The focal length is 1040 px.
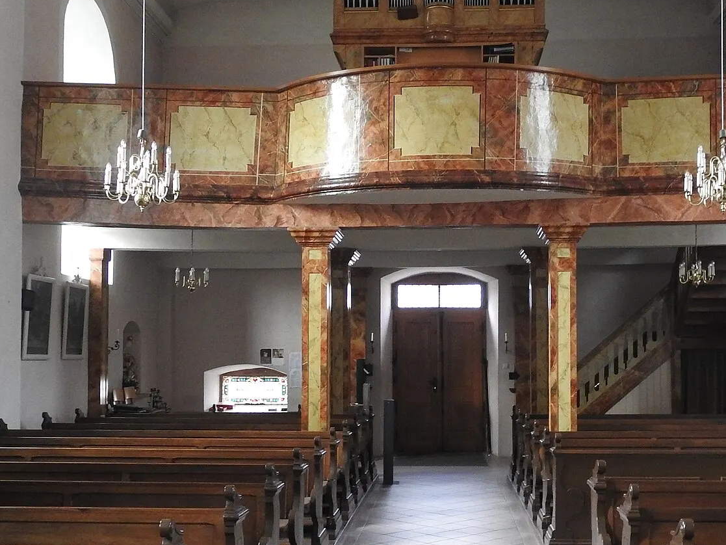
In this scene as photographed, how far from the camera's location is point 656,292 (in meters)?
17.4

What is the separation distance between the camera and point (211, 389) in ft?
57.2

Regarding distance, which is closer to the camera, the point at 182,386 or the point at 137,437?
the point at 137,437

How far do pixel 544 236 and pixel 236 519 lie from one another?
694 centimetres

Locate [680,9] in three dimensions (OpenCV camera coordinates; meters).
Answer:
(4.64, -3.83, 15.26)

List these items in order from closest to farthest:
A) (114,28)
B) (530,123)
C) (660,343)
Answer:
1. (530,123)
2. (114,28)
3. (660,343)

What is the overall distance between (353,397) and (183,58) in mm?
5654

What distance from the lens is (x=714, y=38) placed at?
15.2 m

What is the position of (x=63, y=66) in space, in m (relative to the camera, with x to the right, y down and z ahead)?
(-3.39, -2.33, 12.22)

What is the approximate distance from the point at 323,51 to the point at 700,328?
7172 millimetres

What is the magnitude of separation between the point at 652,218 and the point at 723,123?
1156 mm

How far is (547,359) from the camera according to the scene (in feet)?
43.9

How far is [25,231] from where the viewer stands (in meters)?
10.8

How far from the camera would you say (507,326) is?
1713 cm

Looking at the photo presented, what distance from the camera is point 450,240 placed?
46.1 ft

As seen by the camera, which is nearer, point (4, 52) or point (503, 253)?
point (4, 52)

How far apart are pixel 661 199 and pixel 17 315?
6.45 meters

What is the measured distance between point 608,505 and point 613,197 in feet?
17.4

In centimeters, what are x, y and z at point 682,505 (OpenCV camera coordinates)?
(175, 127, 559)

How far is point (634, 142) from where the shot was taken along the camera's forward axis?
34.6 feet

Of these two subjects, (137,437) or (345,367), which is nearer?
(137,437)

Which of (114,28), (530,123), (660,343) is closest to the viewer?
(530,123)

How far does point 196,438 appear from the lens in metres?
8.95
